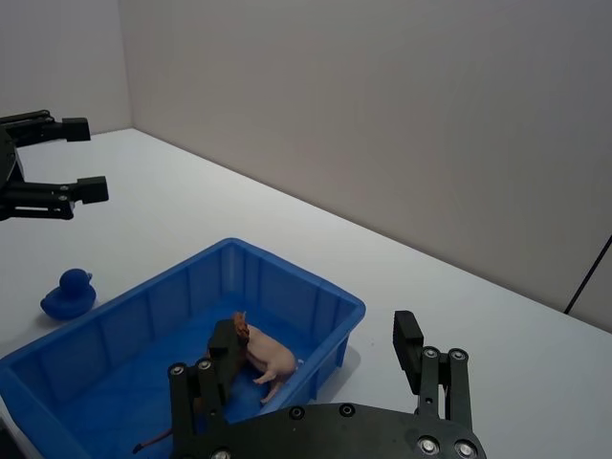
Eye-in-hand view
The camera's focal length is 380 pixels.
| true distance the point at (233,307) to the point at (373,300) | 17.2 cm |
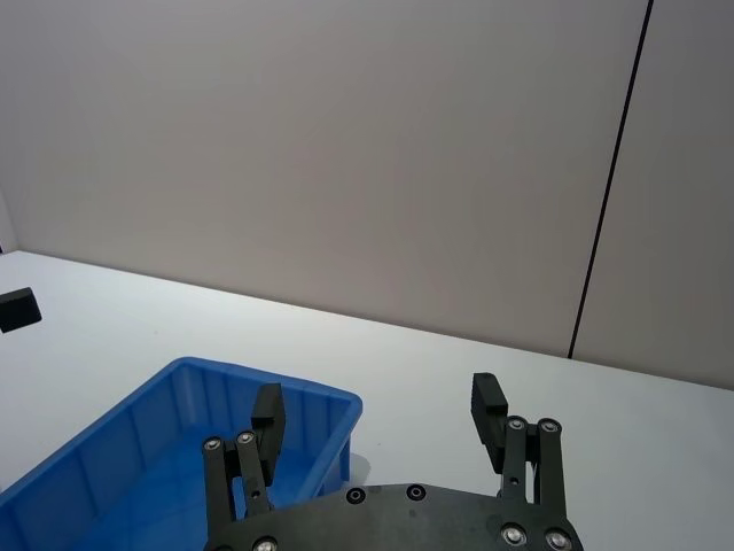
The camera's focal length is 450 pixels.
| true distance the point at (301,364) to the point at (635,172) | 41.2 cm |
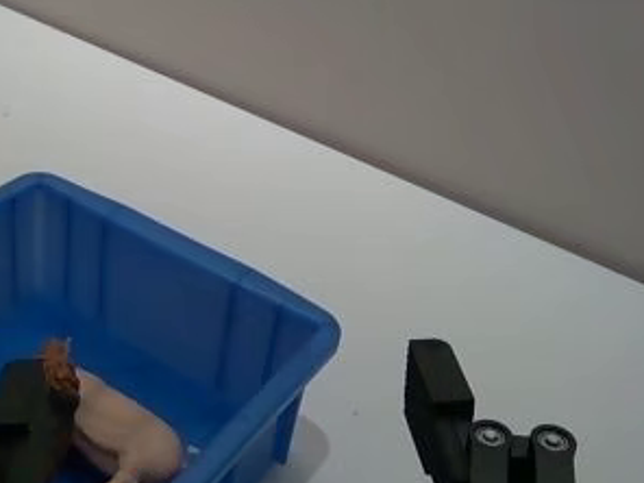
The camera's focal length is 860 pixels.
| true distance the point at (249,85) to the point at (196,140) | 7.7 cm |
